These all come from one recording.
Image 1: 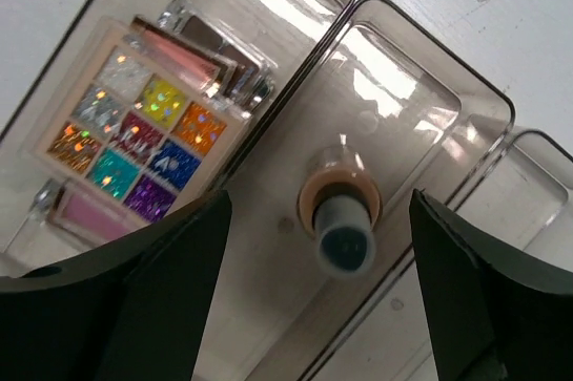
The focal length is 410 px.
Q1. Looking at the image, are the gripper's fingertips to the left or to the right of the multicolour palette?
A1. right

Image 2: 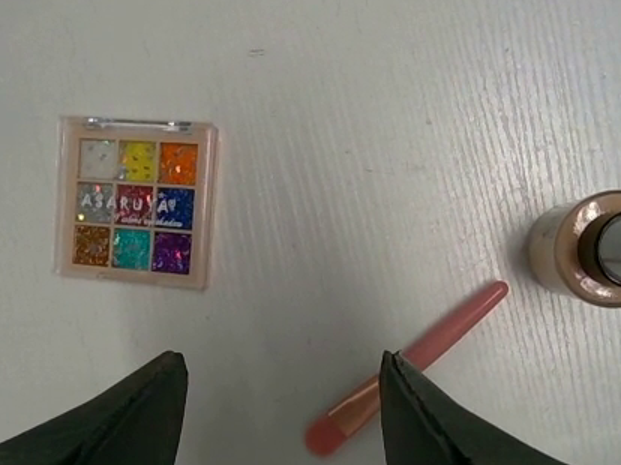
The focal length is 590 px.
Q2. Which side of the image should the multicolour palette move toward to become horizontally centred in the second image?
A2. right

